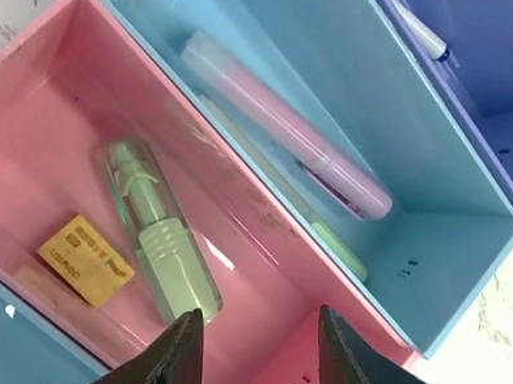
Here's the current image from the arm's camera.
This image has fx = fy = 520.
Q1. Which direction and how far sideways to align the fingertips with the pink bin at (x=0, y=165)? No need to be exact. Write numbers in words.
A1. Left: ten centimetres

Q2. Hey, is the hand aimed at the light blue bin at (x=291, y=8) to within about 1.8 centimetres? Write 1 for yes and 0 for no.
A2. 0

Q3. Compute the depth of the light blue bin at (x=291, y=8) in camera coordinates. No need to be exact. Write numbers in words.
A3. Twenty-one centimetres

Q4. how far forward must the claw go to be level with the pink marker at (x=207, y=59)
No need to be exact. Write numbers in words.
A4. Eleven centimetres

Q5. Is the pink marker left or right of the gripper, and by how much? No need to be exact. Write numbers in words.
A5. Left: two centimetres

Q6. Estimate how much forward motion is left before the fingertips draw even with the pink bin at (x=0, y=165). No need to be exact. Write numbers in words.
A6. Seven centimetres

